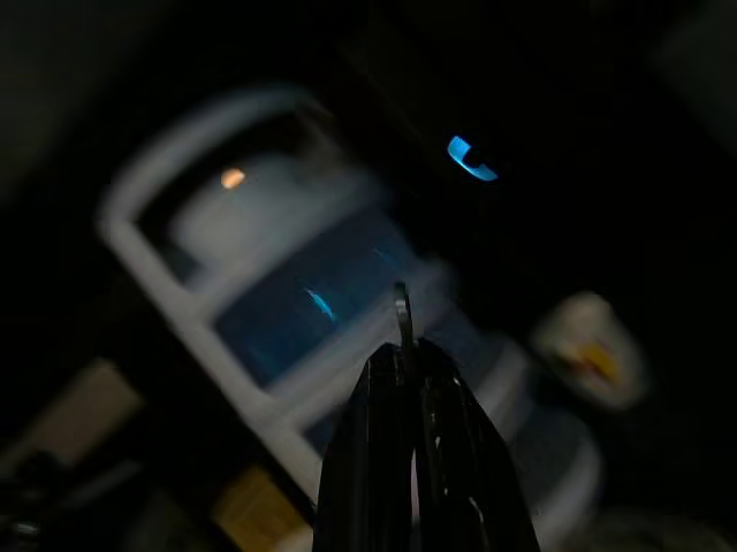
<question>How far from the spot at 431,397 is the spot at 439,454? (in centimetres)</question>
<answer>1.2</answer>
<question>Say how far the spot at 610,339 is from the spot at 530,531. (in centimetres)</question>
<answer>43.8</answer>
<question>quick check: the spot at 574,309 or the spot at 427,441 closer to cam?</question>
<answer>spot at 427,441</answer>
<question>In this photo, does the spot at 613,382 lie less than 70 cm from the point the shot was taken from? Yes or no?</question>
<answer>Yes</answer>
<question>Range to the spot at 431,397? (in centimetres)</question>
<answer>8.4</answer>
